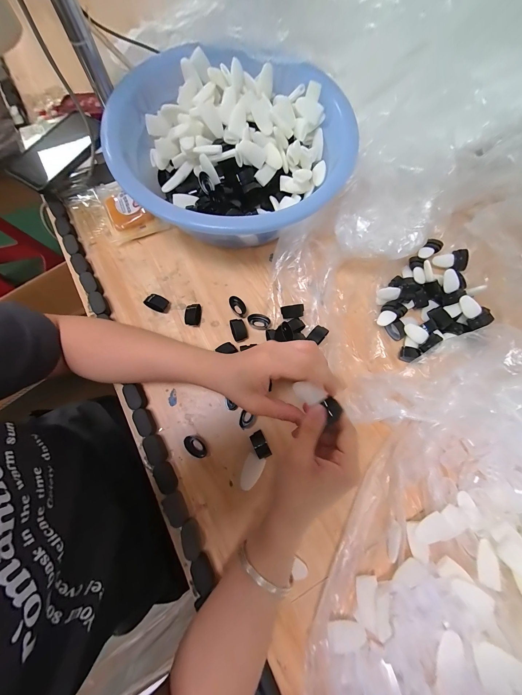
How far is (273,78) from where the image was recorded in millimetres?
394

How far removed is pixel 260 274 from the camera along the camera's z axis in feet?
1.334

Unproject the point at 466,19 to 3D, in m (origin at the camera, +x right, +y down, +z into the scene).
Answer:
(0.294, -0.469, 0.354)

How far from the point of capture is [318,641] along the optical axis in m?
0.267

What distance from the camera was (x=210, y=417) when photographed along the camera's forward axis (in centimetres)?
34.2

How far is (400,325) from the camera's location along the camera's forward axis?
0.376 metres

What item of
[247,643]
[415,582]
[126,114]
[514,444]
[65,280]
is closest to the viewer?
[247,643]

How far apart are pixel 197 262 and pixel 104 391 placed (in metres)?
0.314

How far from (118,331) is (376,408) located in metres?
0.337

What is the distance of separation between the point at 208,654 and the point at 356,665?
6.99 inches

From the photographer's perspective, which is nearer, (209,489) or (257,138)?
(209,489)

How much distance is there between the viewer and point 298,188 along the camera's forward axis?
0.387 m

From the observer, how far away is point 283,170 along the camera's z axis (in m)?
0.400

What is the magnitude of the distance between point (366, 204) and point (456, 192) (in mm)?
150

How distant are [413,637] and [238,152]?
2.178ft

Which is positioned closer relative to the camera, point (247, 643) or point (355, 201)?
point (247, 643)

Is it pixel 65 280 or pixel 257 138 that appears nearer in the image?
pixel 257 138

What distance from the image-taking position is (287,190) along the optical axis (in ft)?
1.281

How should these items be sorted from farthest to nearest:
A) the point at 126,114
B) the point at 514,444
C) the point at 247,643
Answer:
the point at 126,114 > the point at 514,444 > the point at 247,643

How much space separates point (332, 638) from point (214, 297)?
0.439 metres

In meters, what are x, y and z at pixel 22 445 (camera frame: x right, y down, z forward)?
(-0.227, 0.093, 0.236)

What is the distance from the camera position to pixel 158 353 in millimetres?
286

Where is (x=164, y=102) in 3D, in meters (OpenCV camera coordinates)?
(-0.151, -0.384, 0.388)
